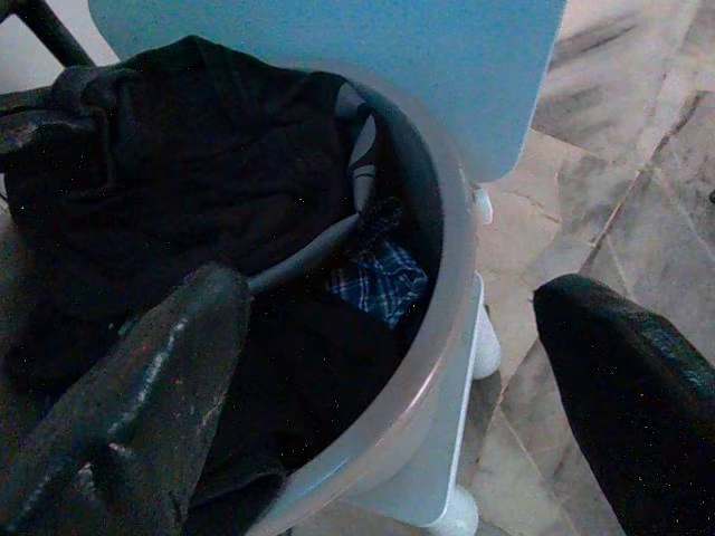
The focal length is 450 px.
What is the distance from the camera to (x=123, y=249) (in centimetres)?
25.8

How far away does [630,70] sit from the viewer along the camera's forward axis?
3.205 ft

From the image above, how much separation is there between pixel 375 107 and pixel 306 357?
0.520ft

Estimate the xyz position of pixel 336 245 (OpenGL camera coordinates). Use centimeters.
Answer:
(-1.2, 1.1, -24.5)

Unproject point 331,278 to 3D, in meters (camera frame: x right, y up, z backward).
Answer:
(-0.017, -0.008, -0.283)

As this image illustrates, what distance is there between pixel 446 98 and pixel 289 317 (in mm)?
199

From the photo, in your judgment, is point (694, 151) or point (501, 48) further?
point (694, 151)

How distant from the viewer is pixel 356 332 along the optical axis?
0.253 metres

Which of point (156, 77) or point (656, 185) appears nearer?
point (156, 77)

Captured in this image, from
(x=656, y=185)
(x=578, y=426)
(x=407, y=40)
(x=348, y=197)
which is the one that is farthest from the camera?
(x=656, y=185)

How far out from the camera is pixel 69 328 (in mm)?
262

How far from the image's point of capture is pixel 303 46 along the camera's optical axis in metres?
0.338

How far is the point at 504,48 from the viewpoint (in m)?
0.292

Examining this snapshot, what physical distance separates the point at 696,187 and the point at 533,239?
31.0 cm

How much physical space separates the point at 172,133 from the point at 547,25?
0.791 feet

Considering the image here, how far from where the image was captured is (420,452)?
17.23 inches

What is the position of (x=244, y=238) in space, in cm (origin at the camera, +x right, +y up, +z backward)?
(-6.2, 1.5, -24.5)

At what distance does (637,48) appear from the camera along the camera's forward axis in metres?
1.002

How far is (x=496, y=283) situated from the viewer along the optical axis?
32.26 inches

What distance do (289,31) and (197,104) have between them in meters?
0.095

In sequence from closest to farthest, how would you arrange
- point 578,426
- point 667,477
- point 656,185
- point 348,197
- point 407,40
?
1. point 667,477
2. point 578,426
3. point 348,197
4. point 407,40
5. point 656,185

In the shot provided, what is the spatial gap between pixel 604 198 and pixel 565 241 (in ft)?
0.402

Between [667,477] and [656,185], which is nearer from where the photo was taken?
[667,477]
